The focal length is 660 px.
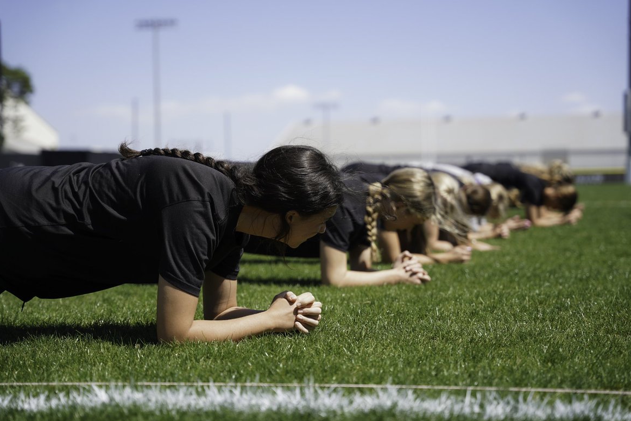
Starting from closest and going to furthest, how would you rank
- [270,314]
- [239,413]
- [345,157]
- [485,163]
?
[239,413], [270,314], [345,157], [485,163]

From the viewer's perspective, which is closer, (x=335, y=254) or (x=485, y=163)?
(x=335, y=254)

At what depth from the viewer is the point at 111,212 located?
3223 mm

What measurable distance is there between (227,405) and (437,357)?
1188 millimetres

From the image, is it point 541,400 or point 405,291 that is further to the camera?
point 405,291

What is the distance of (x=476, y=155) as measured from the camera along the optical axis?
72.9 metres

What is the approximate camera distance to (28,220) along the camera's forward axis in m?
3.24

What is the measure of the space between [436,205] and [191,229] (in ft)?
11.7

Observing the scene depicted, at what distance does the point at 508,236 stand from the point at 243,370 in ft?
26.1

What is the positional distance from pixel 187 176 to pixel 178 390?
981 mm

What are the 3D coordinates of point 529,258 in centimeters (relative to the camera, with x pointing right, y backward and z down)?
(263, -814, 59)

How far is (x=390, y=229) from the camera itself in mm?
6166

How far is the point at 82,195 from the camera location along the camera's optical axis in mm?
3291

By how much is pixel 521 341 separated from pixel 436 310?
0.96 metres

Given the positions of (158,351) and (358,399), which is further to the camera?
(158,351)

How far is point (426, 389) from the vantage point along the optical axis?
286 centimetres

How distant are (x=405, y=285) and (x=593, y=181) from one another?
4854 cm

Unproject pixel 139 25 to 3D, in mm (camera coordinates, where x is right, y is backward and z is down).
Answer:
(-13448, -50562, -14133)

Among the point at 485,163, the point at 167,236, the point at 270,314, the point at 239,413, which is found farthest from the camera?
the point at 485,163

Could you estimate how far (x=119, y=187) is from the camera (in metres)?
3.25

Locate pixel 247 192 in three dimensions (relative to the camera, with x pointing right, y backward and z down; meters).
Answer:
(-0.34, -3.28, -0.09)

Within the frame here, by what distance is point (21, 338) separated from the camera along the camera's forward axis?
396 cm

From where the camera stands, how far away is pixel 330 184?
336 cm
